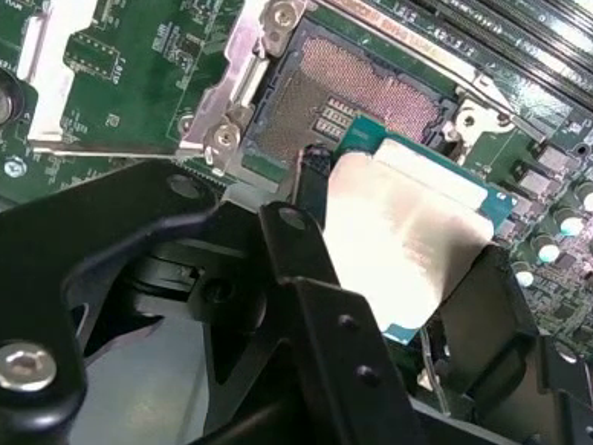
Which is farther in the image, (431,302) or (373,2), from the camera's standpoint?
(373,2)

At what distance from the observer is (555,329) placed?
254 millimetres

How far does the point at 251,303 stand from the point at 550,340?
2.38 inches

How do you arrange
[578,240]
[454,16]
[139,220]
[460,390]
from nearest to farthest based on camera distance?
1. [139,220]
2. [460,390]
3. [454,16]
4. [578,240]

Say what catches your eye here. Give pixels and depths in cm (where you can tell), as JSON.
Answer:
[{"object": "thin wire lever", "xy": [396, 45]}, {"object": "cpu cover", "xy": [52, 75], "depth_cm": 16.3}]

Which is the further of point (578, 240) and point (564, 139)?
point (578, 240)

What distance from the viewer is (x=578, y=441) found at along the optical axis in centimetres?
8.3

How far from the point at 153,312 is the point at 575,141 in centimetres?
16.8

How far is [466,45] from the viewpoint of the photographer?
0.195 m

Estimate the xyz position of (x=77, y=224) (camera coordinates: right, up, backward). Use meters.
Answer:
(-0.030, 0.000, -0.085)

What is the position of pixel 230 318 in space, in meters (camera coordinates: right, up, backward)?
(-0.012, -0.017, -0.109)

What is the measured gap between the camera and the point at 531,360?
0.113m

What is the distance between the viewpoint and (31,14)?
0.676 feet

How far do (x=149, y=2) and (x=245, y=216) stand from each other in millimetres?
114

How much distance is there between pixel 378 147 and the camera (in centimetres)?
13.8

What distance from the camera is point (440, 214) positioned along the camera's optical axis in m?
0.142

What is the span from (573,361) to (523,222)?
12.3cm

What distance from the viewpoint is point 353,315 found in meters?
0.087
